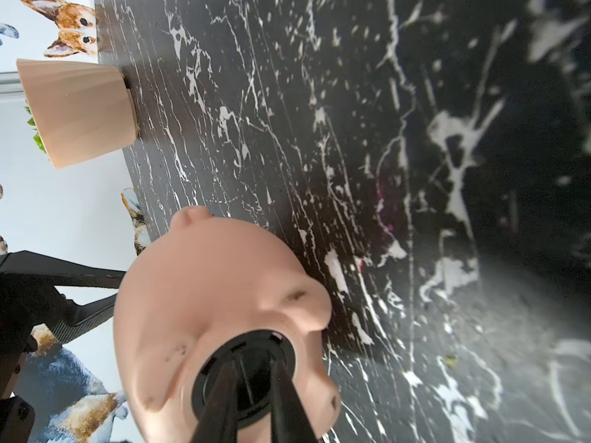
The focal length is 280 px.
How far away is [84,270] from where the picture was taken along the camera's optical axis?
145mm

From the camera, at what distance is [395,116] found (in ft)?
0.32

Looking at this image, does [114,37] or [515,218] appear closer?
[515,218]

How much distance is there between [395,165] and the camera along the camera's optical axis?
0.337 ft

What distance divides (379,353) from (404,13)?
12.2 centimetres

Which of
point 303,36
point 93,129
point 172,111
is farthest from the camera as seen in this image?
point 93,129

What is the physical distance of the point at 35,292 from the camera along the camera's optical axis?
13.6 centimetres

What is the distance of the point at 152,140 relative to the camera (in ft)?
1.15

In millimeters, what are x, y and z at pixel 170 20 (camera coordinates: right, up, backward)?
(-100, 148, -207)

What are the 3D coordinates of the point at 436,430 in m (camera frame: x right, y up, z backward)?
(0.054, -0.077, -0.123)

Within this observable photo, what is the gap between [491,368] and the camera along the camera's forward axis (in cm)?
9.9

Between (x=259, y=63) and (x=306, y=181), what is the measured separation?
6.2 centimetres

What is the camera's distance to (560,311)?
0.267ft

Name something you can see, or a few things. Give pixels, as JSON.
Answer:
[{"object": "black plug", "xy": [250, 344]}]

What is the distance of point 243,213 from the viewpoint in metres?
0.20

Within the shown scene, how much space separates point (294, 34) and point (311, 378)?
12.9 centimetres

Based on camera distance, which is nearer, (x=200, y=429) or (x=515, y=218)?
(x=200, y=429)

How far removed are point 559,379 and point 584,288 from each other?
2.6cm
